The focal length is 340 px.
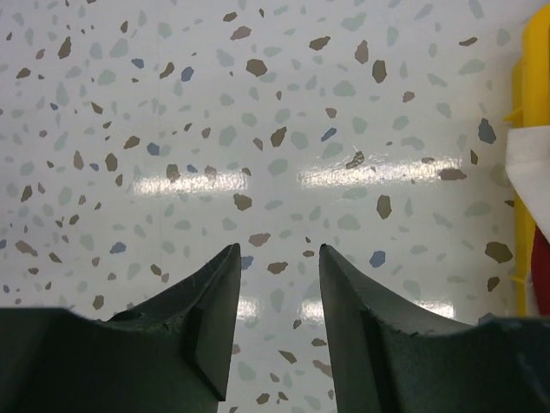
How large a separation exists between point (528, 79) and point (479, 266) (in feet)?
0.47

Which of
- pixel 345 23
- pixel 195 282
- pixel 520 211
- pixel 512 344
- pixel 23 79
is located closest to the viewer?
pixel 512 344

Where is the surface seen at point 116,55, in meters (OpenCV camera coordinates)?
(-0.165, -0.158, 0.358)

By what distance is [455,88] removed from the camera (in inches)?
11.22

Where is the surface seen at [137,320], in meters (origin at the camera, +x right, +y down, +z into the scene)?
(-0.028, 0.023, 0.069)

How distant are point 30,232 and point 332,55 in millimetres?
366

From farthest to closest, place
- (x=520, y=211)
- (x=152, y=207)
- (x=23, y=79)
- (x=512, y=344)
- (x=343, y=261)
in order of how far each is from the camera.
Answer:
(x=23, y=79) → (x=152, y=207) → (x=520, y=211) → (x=343, y=261) → (x=512, y=344)

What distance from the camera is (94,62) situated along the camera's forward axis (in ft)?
1.19

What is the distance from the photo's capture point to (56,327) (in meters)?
0.04

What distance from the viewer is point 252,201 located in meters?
0.32

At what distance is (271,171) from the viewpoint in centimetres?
31.8

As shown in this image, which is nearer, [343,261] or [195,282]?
[195,282]

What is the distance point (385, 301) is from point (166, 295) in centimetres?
5.7

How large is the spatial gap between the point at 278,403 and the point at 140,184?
0.25m

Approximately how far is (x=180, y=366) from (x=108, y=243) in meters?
0.33

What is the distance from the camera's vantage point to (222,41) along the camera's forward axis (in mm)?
333

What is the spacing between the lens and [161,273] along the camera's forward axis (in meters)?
0.34

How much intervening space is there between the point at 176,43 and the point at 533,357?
38.0 cm

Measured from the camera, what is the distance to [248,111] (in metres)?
0.32

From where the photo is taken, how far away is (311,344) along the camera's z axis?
0.30 meters

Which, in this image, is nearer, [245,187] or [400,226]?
[400,226]

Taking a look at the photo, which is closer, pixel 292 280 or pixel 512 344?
pixel 512 344

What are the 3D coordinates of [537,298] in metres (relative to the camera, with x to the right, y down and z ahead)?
(0.149, 0.052, 0.187)
